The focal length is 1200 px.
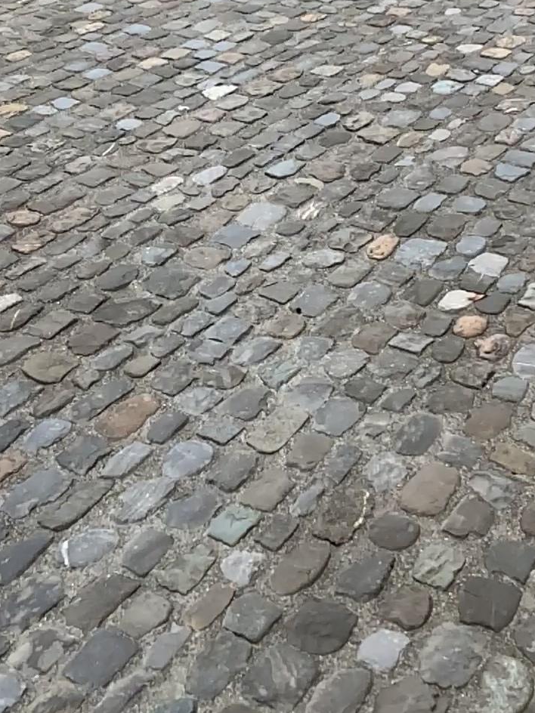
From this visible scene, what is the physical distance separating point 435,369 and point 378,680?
83cm

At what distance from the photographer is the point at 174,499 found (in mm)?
2187

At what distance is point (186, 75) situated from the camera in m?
3.91

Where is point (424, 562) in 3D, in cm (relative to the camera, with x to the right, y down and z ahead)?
(26, 34, 206)

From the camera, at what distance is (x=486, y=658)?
189 cm

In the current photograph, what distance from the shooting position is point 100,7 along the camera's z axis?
4508 mm

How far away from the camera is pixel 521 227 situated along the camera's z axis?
3.03 m

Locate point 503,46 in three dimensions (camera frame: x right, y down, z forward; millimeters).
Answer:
(827, -1083, 4122)

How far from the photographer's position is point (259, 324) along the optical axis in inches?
105

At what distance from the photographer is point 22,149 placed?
136 inches

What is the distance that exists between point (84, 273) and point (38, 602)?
106cm

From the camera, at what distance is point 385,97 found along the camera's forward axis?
12.3 ft

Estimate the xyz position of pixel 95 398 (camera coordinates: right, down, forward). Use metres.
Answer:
(-0.35, 0.08, 2.44)

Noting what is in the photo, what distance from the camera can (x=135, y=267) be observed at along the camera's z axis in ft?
9.44
